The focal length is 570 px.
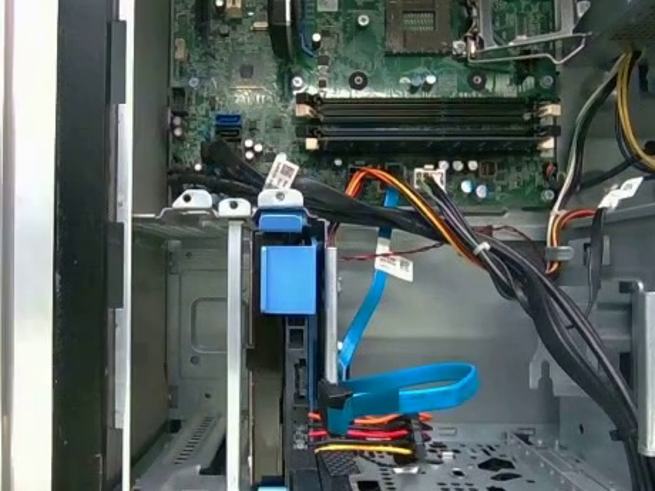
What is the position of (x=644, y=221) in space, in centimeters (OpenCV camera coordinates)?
(14.7, -1.1, 27.5)

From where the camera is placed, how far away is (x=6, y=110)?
374 millimetres

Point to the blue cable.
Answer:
(399, 387)

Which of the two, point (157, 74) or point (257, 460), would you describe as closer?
point (257, 460)

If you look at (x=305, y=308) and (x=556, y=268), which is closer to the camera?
(x=305, y=308)

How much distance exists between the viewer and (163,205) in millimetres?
337

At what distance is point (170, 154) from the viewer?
354 mm

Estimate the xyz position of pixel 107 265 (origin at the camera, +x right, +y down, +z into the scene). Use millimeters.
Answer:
(-81, 7, 201)

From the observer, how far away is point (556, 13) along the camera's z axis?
1.181 ft

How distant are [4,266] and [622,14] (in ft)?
1.33

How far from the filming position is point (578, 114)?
366mm

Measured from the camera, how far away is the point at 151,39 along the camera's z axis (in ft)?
1.02

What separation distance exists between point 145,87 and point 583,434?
316mm

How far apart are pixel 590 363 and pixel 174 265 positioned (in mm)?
247

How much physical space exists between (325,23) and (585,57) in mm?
164

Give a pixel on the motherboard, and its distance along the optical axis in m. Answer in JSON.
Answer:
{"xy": [399, 53], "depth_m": 0.365}

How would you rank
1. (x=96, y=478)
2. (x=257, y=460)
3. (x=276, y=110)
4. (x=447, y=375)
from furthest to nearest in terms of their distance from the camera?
1. (x=276, y=110)
2. (x=447, y=375)
3. (x=257, y=460)
4. (x=96, y=478)

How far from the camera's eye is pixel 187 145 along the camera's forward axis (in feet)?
1.17

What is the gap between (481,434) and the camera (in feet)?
1.22
